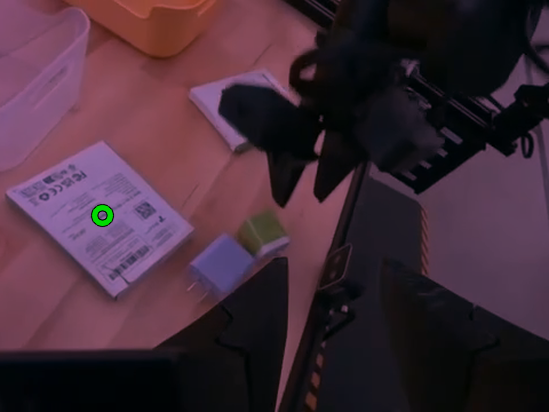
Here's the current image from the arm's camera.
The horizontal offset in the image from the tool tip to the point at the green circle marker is 16.6 centimeters left.
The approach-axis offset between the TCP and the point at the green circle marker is 17.1 centimeters.
